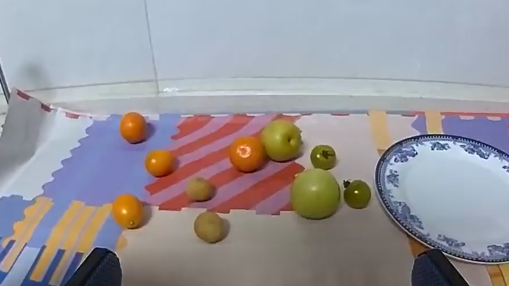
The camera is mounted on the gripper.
Input: If this picture were rotated 90 degrees counterclockwise, which of the larger apple seen at 315,194 or the smaller apple seen at 282,141 would be further left?
Output: the smaller apple
Input: If the plate seen at 462,198 were slid sideways to the nearer side edge of the photo, which edge would it reach, right or left?
Output: right
